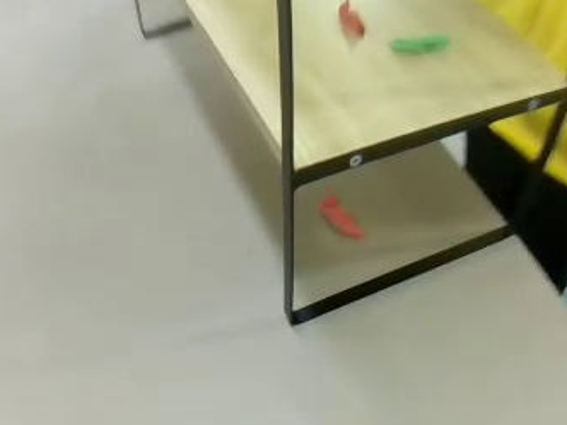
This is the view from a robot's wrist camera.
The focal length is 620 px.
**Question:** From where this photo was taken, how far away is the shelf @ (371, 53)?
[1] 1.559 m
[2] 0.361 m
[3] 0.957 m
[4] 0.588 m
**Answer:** 2

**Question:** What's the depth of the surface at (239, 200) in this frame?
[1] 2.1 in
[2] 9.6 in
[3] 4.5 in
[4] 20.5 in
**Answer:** 4

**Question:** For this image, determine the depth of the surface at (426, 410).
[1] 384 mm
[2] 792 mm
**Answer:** 1

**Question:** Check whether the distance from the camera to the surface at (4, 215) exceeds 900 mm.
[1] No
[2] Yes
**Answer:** 1

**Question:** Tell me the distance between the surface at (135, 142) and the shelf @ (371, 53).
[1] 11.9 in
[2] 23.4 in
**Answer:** 1

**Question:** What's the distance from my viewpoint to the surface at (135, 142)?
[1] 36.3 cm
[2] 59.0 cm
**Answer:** 2

